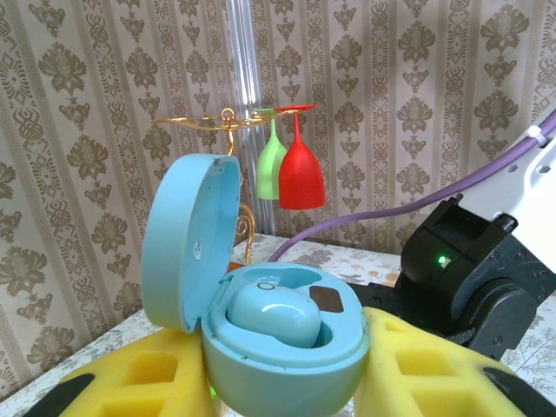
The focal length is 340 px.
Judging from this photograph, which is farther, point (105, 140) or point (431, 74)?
point (431, 74)

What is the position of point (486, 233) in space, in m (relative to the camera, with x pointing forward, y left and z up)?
(0.203, -0.124, -0.015)

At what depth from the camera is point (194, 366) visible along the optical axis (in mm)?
65

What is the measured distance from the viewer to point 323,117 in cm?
78.9

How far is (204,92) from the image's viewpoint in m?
0.760

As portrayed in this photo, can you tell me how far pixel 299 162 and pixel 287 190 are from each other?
0.051m

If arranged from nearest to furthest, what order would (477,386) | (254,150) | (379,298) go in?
1. (477,386)
2. (379,298)
3. (254,150)

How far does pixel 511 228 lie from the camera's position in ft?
0.641

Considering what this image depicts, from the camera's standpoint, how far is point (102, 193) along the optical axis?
1.902 ft

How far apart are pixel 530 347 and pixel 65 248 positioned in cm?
70.1

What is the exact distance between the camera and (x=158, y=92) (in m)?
0.658

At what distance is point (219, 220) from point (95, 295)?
23.20 inches

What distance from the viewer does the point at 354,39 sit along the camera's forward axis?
27.59 inches

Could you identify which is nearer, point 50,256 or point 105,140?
point 50,256

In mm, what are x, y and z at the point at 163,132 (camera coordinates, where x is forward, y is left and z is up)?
(676, 235, 153)

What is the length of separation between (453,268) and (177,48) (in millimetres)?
681

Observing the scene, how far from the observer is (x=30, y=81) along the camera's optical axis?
1.567 feet

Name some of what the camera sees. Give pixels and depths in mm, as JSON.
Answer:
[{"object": "light blue charging case", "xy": [286, 360], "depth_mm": 62}]
